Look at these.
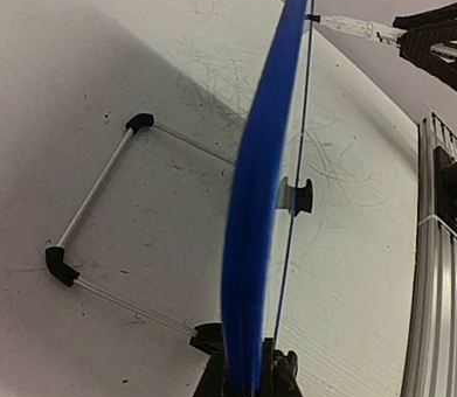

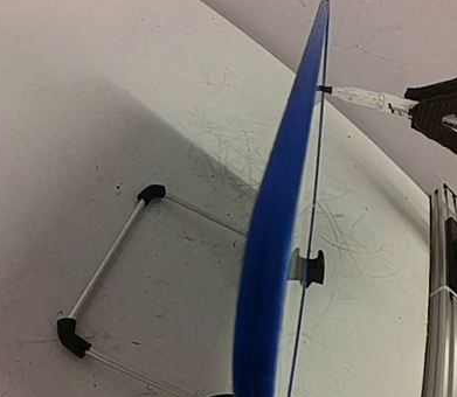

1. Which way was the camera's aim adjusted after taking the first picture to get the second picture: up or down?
up
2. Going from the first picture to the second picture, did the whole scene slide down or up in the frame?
down
